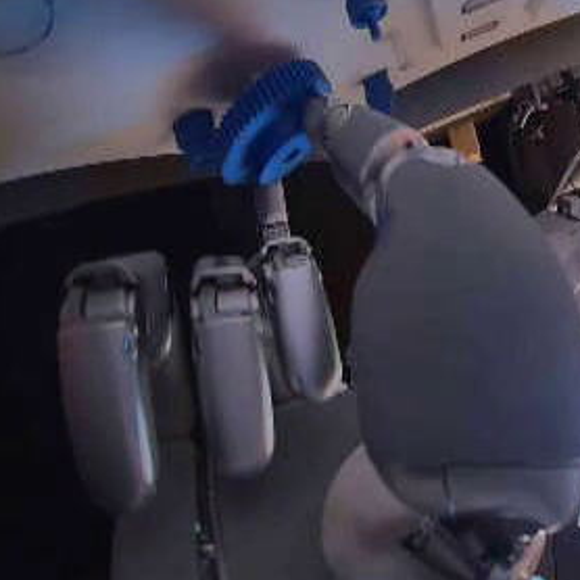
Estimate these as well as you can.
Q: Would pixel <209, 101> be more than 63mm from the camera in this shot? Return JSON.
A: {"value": true}
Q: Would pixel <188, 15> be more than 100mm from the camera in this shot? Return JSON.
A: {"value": false}
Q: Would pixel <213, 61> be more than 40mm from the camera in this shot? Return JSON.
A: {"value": true}
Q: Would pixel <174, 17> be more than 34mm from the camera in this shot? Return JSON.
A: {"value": true}
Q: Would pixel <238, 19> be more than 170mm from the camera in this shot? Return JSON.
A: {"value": false}
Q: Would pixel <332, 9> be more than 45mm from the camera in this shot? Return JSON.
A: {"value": true}
